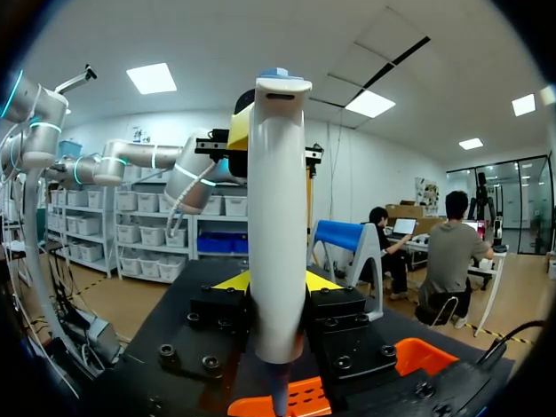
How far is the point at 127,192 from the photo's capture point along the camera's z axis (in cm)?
175.6

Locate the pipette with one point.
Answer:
(277, 218)

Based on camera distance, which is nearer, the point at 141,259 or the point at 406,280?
the point at 406,280

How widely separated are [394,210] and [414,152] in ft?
6.442

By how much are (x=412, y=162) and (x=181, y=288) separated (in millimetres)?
4814

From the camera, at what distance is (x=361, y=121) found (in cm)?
284.2

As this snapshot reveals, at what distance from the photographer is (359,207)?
10.286 ft

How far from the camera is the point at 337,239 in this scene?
507mm

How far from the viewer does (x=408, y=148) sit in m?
3.505

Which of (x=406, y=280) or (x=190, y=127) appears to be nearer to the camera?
(x=406, y=280)

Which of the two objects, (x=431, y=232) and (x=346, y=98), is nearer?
(x=431, y=232)

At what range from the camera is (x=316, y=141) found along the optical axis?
9.702 ft

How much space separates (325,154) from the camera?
298.6 centimetres

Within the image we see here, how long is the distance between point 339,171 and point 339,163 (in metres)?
0.143

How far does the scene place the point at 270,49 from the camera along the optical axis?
1.371m

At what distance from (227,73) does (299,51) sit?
89.1cm

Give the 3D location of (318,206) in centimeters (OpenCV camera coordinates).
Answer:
(64.0, -3.5, 293.2)

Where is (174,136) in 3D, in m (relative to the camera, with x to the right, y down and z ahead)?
(-1.620, -1.121, 2.455)
